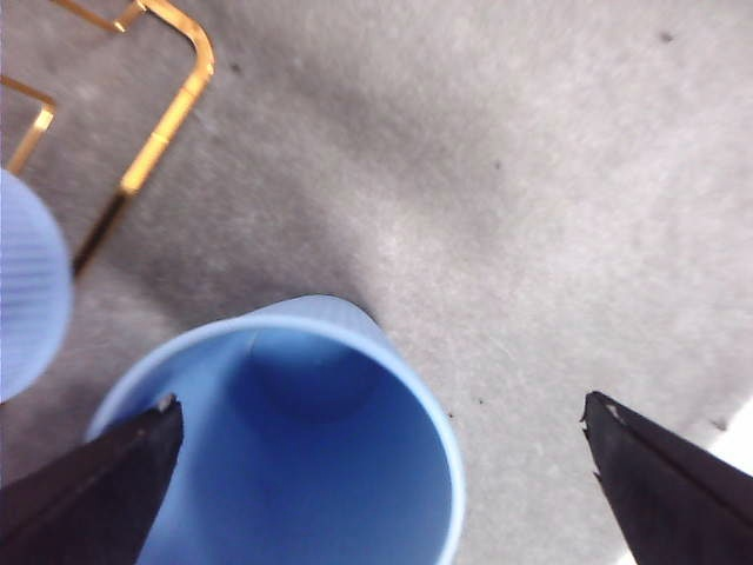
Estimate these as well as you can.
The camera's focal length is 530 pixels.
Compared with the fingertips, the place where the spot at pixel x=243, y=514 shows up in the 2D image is lower.
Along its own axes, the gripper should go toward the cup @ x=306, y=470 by 3 cm left and 6 cm down.
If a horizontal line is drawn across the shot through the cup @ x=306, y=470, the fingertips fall above it.
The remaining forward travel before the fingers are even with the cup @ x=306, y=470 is 5 cm.
